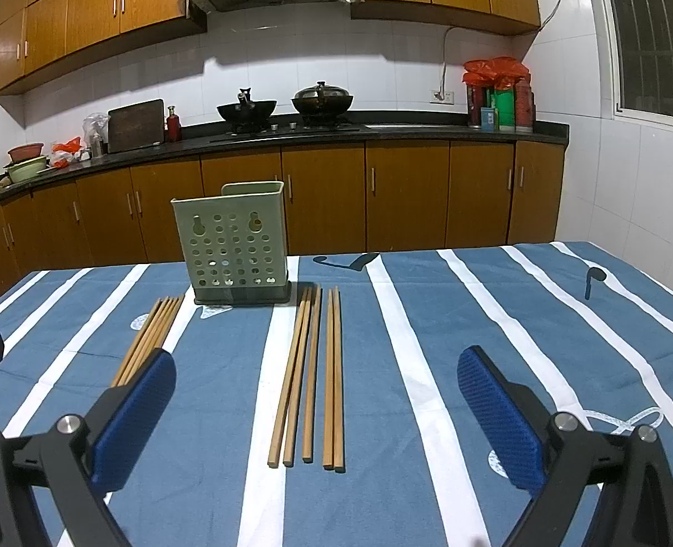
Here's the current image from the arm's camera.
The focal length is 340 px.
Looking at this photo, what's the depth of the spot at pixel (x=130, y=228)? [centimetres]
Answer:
It's 151.0 centimetres away.
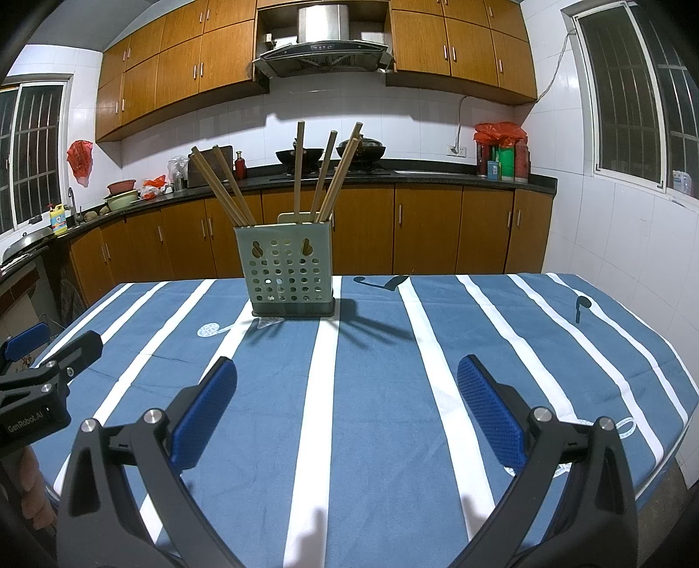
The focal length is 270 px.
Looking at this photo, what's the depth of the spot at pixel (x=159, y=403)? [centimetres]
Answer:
It's 22.6 centimetres away.
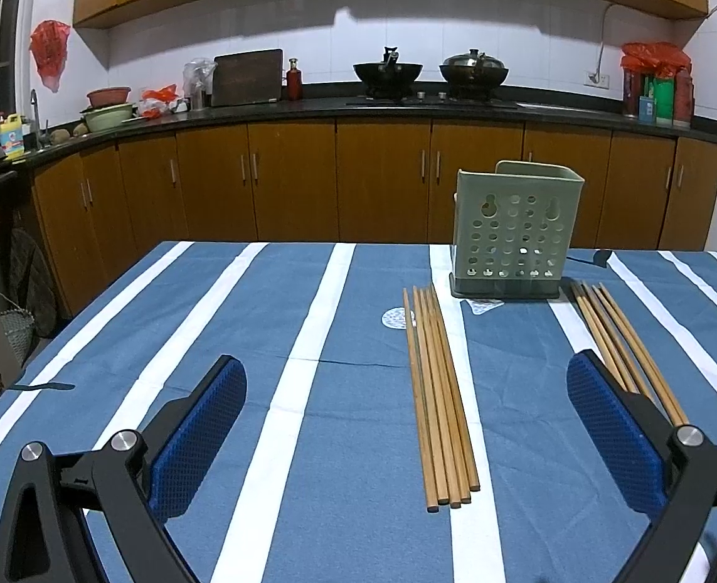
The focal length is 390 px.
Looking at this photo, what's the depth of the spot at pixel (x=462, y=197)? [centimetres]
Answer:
It's 36.2 centimetres away.
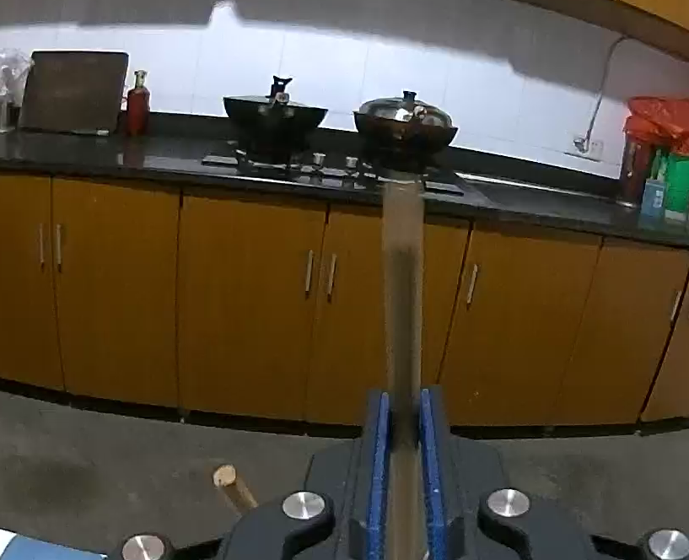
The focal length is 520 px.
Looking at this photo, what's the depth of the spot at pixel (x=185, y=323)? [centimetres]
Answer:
It's 137.8 centimetres away.
